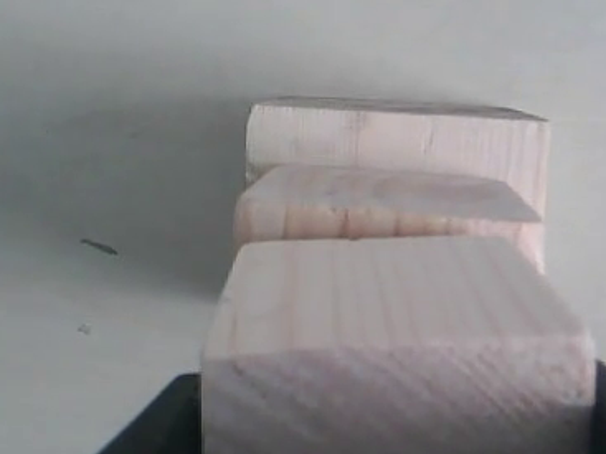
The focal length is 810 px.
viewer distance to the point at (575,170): 28.2 centimeters
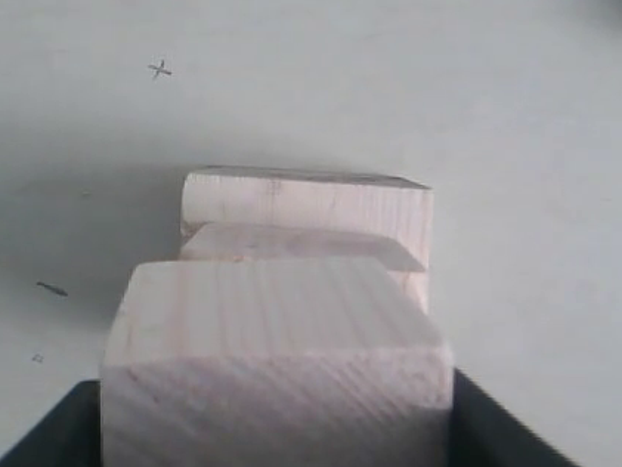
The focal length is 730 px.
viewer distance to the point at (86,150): 30.4 centimeters
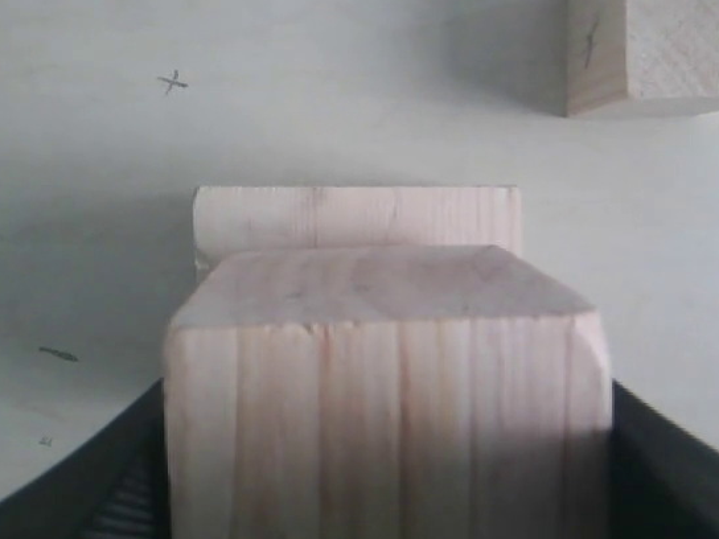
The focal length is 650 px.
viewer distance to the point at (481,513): 7.2 centimeters
